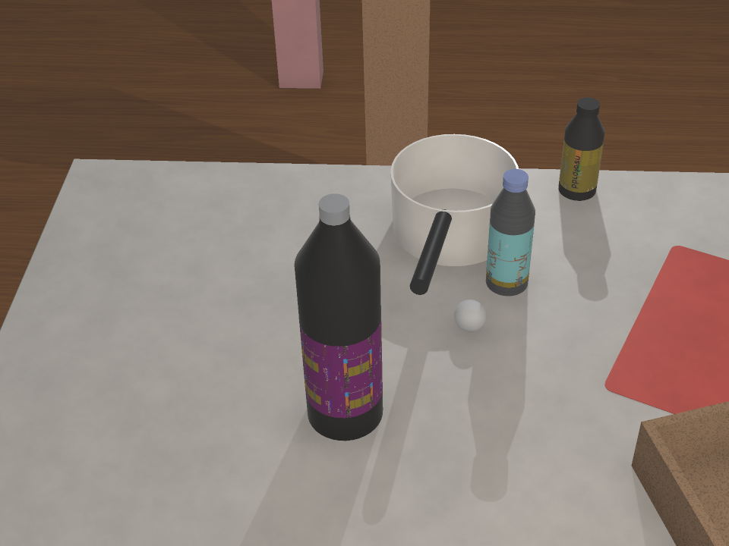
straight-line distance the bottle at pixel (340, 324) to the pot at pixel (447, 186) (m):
0.51
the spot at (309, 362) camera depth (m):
1.20
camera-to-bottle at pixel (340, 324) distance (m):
1.14
